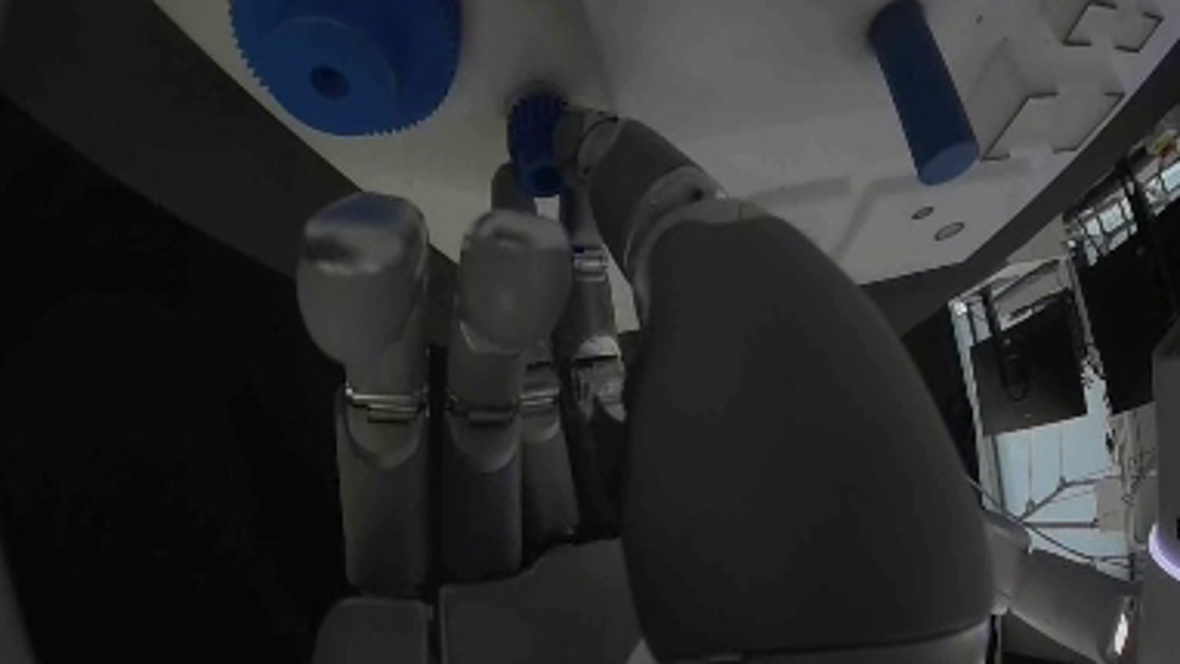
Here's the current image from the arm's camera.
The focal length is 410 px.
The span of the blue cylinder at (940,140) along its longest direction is 4 cm.
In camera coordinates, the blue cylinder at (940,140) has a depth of 8 cm.
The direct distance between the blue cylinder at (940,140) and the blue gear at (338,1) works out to 13 cm.
